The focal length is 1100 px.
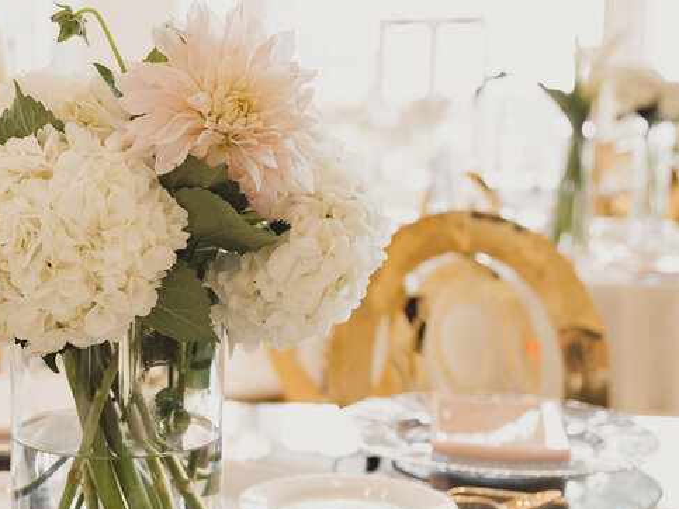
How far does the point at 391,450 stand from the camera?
3.70 ft

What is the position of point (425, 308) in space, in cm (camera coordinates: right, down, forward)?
(13, 8, 169)

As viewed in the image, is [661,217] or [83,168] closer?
[83,168]

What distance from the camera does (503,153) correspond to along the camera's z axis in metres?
8.80

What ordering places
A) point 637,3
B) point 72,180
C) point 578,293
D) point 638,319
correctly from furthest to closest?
point 637,3
point 638,319
point 578,293
point 72,180

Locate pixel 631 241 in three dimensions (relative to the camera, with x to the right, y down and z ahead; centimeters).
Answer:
(83, -4, 316)

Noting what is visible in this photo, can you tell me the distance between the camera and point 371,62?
29.5 feet

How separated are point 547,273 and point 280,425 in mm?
496

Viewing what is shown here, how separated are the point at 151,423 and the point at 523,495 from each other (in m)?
0.47

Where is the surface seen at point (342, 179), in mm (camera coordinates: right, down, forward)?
(2, -50, 733)

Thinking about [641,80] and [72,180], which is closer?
[72,180]

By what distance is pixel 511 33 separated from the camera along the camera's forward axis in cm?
862

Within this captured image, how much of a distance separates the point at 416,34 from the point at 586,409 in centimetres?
778

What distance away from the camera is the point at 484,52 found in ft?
28.6

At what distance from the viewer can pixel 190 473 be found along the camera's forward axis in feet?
2.44

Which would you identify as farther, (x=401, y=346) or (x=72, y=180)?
(x=401, y=346)

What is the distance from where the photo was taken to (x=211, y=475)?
762mm

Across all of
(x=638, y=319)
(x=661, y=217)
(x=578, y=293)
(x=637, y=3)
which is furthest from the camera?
(x=637, y=3)

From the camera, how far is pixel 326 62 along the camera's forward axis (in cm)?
902

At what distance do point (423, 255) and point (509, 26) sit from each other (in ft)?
23.8

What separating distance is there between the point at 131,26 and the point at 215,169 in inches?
229

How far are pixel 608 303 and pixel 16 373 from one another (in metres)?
2.05

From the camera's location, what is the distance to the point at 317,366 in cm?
211
